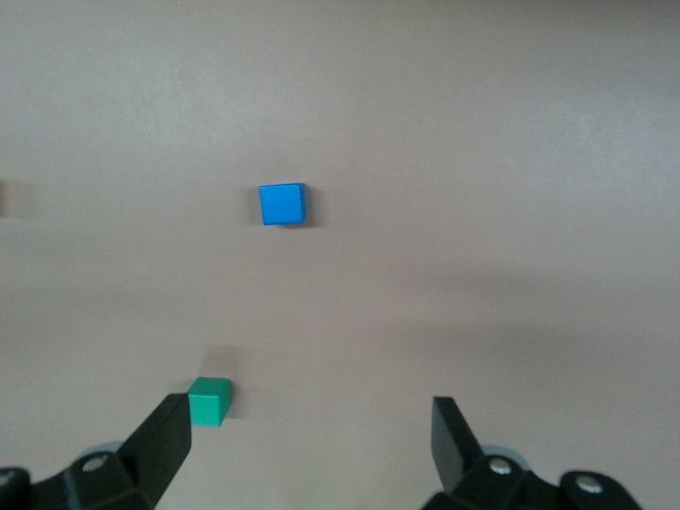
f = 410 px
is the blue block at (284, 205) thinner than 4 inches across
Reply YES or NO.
YES

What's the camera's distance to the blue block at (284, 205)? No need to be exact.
From the lens, the blue block at (284, 205) is about 51 centimeters away.

